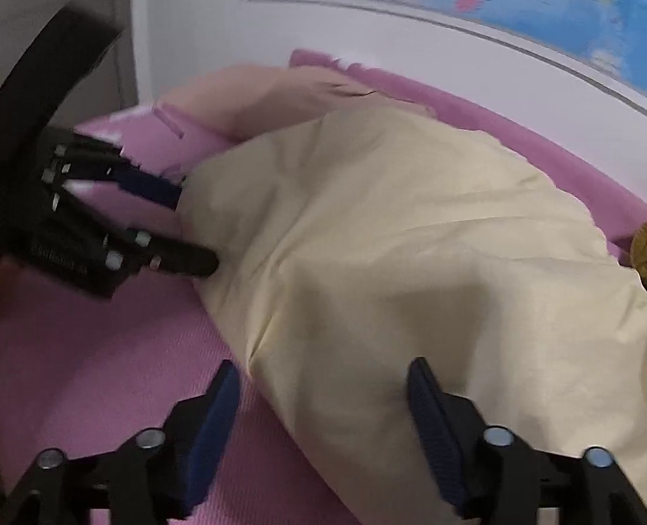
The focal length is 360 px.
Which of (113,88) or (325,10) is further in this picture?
(113,88)

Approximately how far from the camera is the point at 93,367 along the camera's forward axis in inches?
9.07

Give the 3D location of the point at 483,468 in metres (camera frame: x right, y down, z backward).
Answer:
(0.036, 0.046, -0.067)

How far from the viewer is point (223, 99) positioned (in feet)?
1.318

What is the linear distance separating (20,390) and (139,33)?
4.579 ft

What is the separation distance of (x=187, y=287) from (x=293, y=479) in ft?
0.580

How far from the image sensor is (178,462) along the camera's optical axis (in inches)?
2.69

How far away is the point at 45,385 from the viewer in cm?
21.3

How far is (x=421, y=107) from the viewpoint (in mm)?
457

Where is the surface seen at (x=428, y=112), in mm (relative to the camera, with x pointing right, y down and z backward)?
(139, -201, -445)

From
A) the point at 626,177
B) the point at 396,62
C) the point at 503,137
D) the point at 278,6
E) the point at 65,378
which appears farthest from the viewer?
the point at 278,6

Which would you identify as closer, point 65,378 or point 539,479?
point 539,479

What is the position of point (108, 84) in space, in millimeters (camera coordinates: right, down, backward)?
(-802, -685, -1082)

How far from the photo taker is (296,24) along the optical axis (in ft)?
1.984

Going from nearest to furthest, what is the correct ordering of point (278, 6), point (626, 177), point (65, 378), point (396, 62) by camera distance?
point (65, 378), point (626, 177), point (396, 62), point (278, 6)

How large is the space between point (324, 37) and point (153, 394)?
623 mm

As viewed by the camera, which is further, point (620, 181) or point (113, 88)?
point (113, 88)

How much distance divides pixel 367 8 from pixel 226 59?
20.07 inches

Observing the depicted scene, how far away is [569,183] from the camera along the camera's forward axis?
14.04 inches

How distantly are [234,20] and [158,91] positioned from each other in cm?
79.4

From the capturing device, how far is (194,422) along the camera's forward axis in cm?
8.1

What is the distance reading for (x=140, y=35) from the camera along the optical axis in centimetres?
108.1

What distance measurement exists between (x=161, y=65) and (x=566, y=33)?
1392 millimetres
